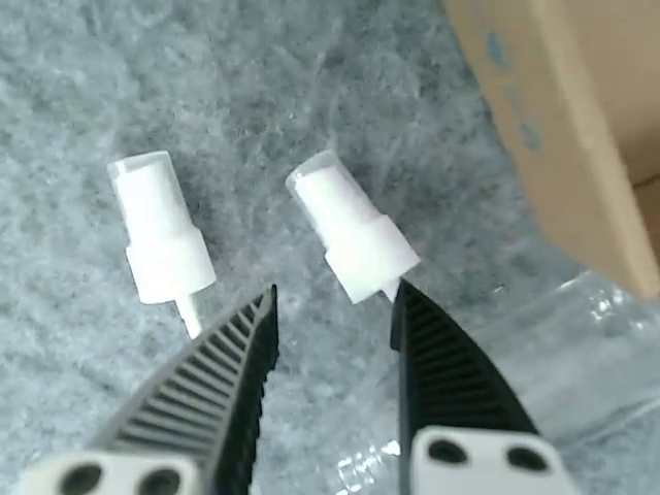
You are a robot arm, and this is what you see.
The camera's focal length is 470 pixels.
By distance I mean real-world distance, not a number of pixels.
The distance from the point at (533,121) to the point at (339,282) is 69 mm.
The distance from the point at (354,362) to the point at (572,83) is 103 mm.
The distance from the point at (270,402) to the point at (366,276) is 64 mm.
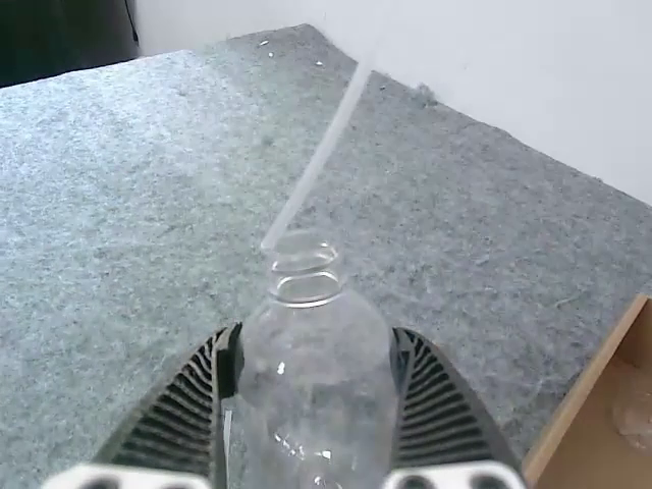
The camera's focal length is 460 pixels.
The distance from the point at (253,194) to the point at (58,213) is 155 mm.
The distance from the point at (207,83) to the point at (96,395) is 382 mm.
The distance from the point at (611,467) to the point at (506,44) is 374 mm.
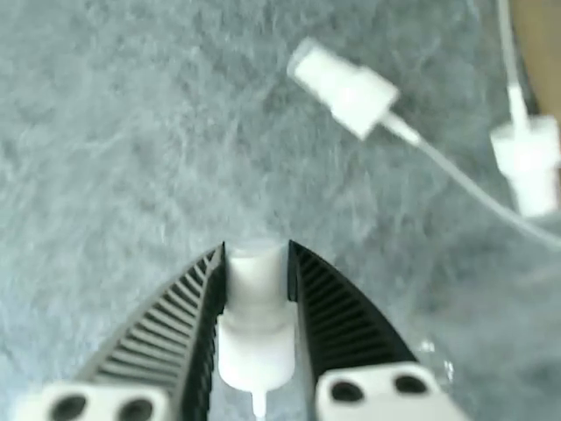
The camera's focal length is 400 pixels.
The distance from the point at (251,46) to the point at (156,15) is 38 mm.
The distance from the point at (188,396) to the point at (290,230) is 96 mm.
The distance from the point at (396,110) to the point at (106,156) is 117 mm.
